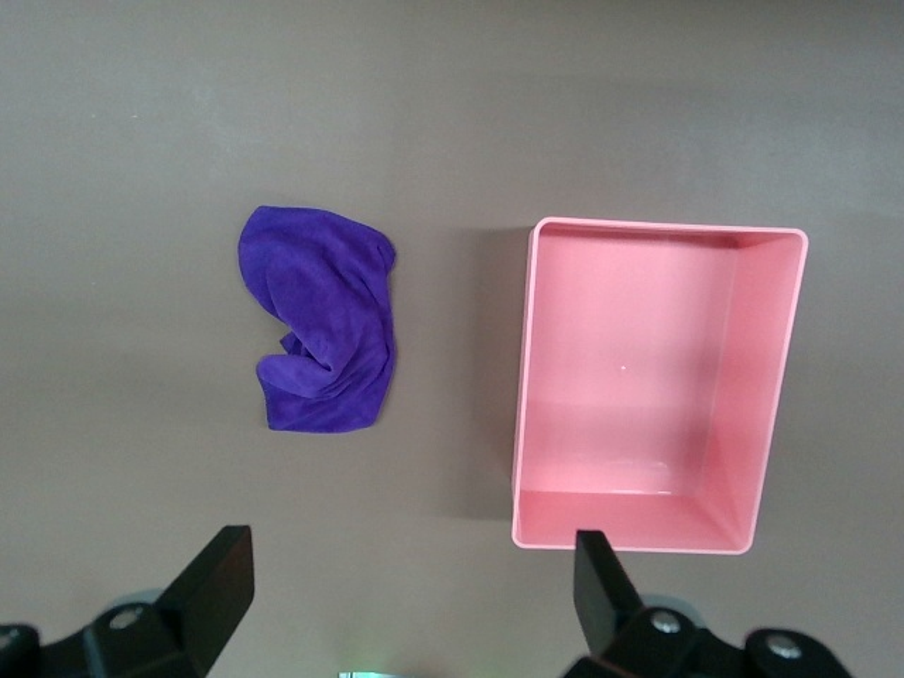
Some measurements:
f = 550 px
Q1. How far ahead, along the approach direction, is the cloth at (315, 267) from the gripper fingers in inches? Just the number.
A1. 15.9

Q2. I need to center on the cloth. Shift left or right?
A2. left

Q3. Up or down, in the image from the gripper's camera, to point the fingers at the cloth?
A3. up

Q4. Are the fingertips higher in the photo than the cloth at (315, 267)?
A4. no

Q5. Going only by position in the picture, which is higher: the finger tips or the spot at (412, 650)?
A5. the finger tips

